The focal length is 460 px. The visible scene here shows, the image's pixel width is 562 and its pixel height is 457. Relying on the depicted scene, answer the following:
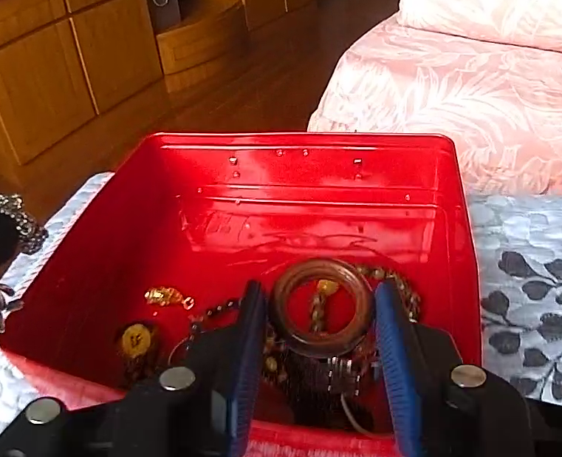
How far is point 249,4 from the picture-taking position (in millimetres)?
2169

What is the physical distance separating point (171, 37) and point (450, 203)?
70.05 inches

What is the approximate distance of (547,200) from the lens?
0.334 metres

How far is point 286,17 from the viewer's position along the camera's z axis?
2.499 meters

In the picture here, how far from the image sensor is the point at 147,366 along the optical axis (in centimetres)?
27.1

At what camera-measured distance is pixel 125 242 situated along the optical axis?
13.38 inches

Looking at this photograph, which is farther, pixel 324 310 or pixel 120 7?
pixel 120 7

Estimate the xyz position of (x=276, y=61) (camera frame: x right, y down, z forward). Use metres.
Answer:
(-0.029, -0.791, 2.069)

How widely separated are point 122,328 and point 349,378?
6.20 inches

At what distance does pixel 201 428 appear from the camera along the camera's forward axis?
0.263 ft

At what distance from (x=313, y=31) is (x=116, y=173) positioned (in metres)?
2.335

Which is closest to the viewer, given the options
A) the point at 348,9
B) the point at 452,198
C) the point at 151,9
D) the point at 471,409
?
the point at 471,409

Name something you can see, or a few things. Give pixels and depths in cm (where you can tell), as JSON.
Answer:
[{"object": "brown wooden bangle", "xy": [320, 301]}, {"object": "round yellow pendant", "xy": [136, 341], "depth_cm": 28.3}]

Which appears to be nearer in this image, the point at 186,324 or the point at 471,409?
the point at 471,409

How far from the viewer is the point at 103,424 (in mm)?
76

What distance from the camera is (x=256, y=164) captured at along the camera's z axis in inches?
14.50

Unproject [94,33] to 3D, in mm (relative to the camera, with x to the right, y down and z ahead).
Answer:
(-717, -703, 1487)
